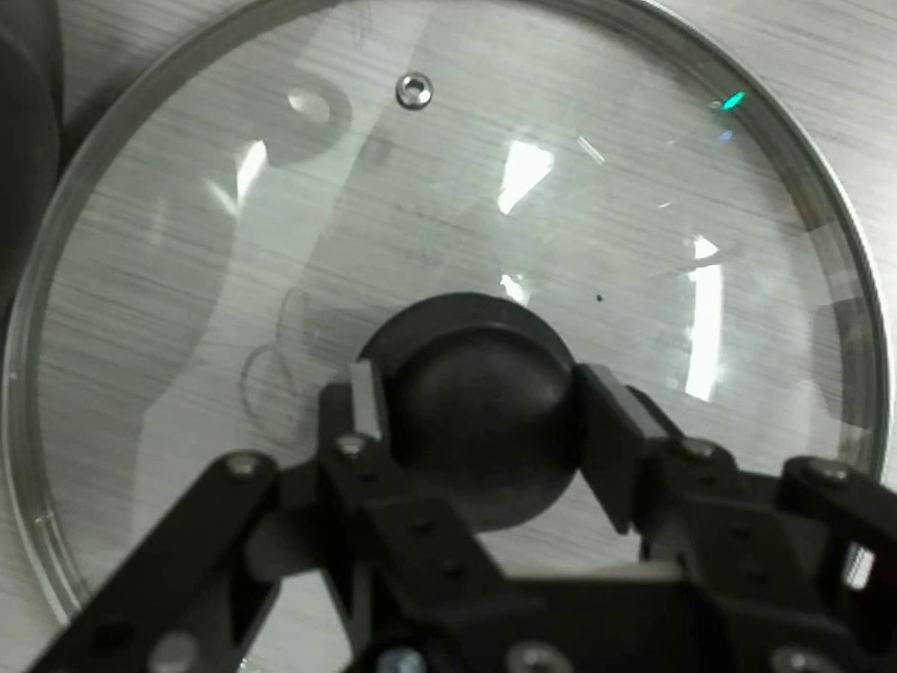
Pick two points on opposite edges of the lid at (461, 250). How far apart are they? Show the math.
Physical size ≈ 24.2 cm
Opposite edges: (10, 330), (837, 185)
Apparent size = √((837 - 10)² + (330 - 185)²) = 840 px
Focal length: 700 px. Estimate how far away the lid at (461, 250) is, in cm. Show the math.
Distance = focal length · physical size / apparent size = 700 · 24.2 / 840 = 20.2 cm
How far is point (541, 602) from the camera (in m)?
0.08
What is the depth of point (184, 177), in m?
0.21
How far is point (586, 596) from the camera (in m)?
0.09
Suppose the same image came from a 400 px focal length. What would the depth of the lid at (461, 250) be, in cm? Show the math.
Distance = focal length · physical size / apparent size = 400 · 24.2 / 840 = 11.5 cm
